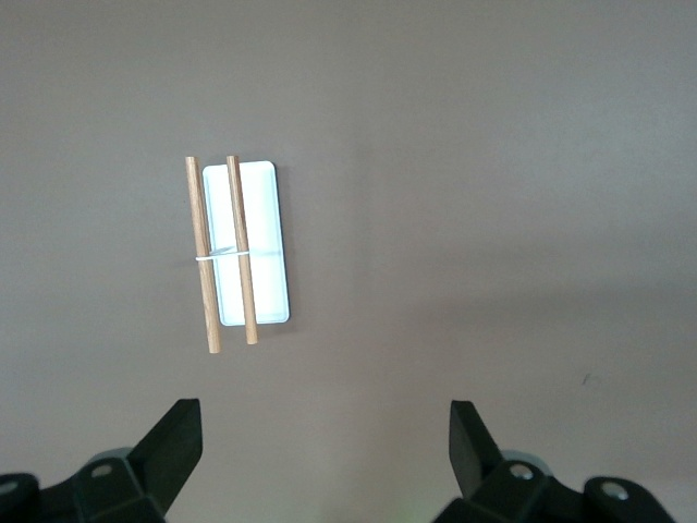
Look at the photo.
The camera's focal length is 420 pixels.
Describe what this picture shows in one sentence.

A white rounded rectangular object with two wooden sticks joined by a thin white strip lies on a plain grey surface, with black gripper fingers at the bottom corners.

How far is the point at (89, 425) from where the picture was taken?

68.3 centimetres

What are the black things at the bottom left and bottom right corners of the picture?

robot gripper fingers

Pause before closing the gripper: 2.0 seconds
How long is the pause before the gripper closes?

2.0 seconds

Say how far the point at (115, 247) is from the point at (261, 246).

22.9 centimetres

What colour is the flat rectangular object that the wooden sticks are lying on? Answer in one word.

white

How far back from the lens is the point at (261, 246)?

63.3 centimetres

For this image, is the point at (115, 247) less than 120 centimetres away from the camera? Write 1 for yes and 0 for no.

1

